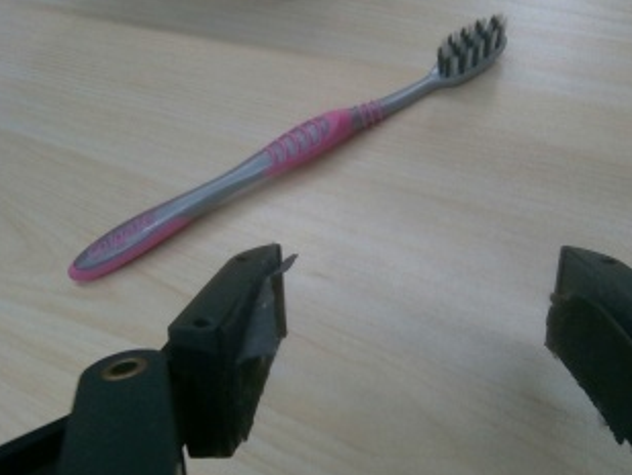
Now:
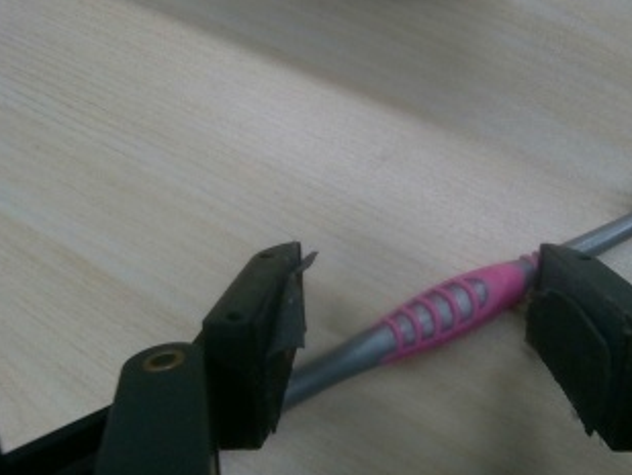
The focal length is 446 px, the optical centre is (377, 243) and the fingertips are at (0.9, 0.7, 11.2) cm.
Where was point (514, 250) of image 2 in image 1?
[346, 107]
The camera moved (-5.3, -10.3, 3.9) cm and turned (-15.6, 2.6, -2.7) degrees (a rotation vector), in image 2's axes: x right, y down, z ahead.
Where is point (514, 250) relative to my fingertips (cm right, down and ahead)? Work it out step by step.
In image 1: (346, 107)
Lens distortion: small
Corrected for the turn = (346, 107) rotated by (15.6, -2.6, 2.7) degrees = (330, -45)
Parallax in y = -45 - 250 = -295 px
Pixels from centre = -45 - 243 = -288 px
Depth = (focal length · move down - pixels from centre · move ahead) / parallax = (446 · (-10.3) - (-288) · 3.9) / (-295) = (-4593.8 - (-1123.2)) / (-295) = -3470.6 / (-295) = 11.8 cm
Right of the camera = (x - centre x) · depth / focal length = (514 - 377) · 11.8 / 446 = 3.6 cm
Down from the camera = (y - centre y) · depth / focal length = (250 - 243) · 11.8 / 446 = 0.2 cm
Offset = (right, down, depth) - fingertips = (3.6, 0.2, 11.8) - (0.9, 0.7, 11.2) = (2.7, -0.5, 0.6) cm
Between the fingers? maybe
